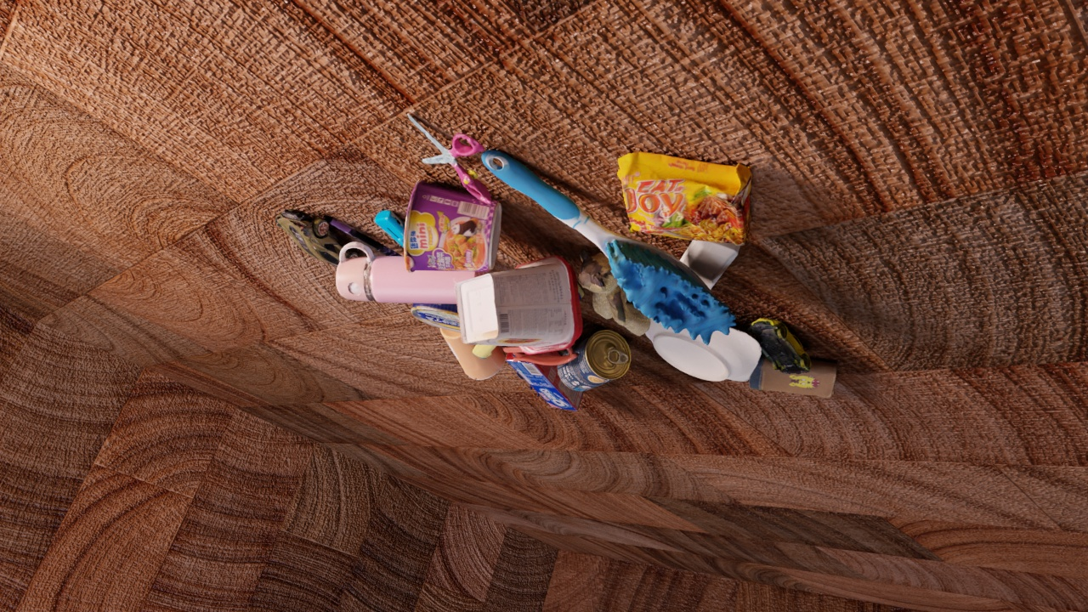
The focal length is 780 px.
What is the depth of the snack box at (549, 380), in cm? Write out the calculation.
Opposite edges: (508, 356), (563, 410)
Actual size across the view: about 13.3 cm
Size in the image = sqrt((563 - 508)^2 + (410 - 356)^2) = 77 px
Distance from the camera = focal length * actual size / size in the image = 780 * 13.3 / 77 = 134.7 cm
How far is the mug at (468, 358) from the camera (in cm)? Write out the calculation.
Opposite edges: (439, 332), (505, 359)
Actual size across the view: about 11.7 cm
Size in the image = sqrt((505 - 439)^2 + (359 - 332)^2) = 71 px
Distance from the camera = focal length * actual size / size in the image = 780 * 11.7 / 71 = 128.5 cm
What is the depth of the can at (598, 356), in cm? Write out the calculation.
Opposite edges: (561, 381), (628, 344)
Actual size across the view: about 11.8 cm
Size in the image = sqrt((628 - 561)^2 + (381 - 344)^2) = 77 px
Distance from the camera = focal length * actual size / size in the image = 780 * 11.8 / 77 = 119.5 cm
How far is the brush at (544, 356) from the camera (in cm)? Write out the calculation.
Opposite edges: (505, 358), (576, 354)
Actual size across the view: about 10.8 cm
Size in the image = sqrt((576 - 505)^2 + (358 - 354)^2) = 71 px
Distance from the camera = focal length * actual size / size in the image = 780 * 10.8 / 71 = 118.6 cm
